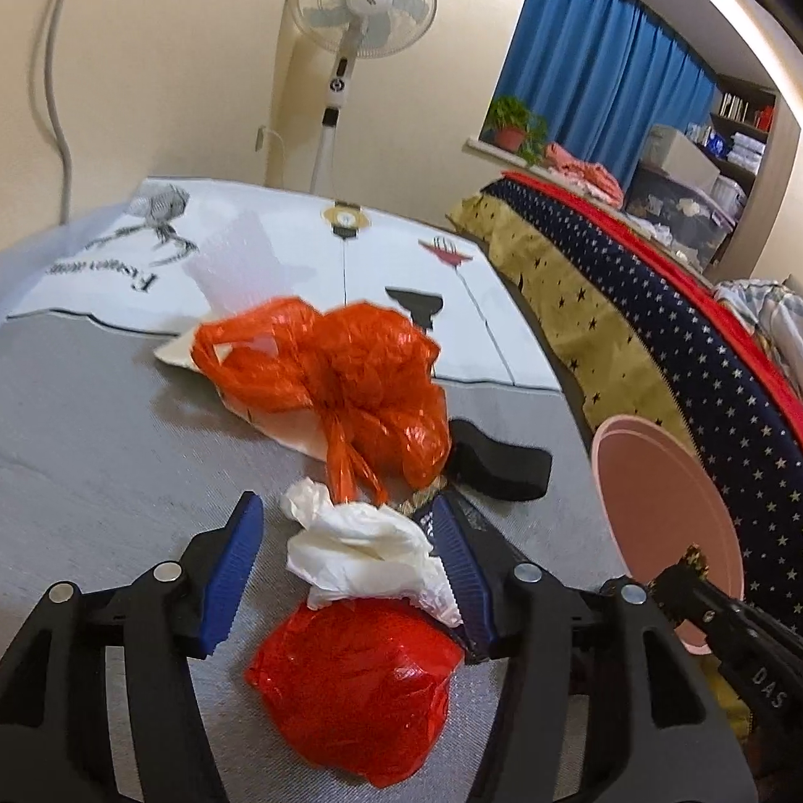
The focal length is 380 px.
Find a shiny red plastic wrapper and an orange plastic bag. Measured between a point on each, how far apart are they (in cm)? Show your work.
Shiny red plastic wrapper: pixel (350, 679), depth ≈ 10.0 cm
Orange plastic bag: pixel (357, 364), depth ≈ 17.2 cm
Offset across the image ≈ 10.8 cm
Depth offset = 17.2 − 10.0 = 7.2 cm
Total distance = √(offset across the image² + depth offset²) = √(10.8² + 7.2²) = 13.0 cm
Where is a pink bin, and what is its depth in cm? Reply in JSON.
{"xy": [663, 506], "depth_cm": 31.5}
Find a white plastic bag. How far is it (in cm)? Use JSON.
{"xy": [354, 550], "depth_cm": 12.5}
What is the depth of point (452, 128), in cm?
116.0
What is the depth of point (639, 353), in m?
0.40
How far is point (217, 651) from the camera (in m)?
0.12
